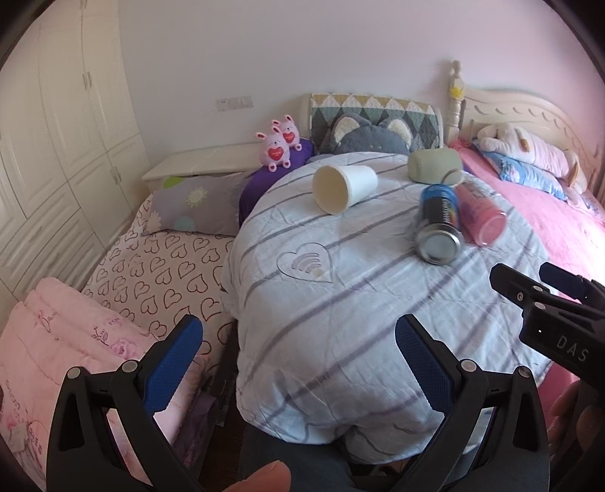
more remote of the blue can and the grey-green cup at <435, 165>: The grey-green cup
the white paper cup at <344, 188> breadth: 6.5 cm
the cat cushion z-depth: 90.5 cm
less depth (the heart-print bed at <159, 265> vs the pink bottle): The pink bottle
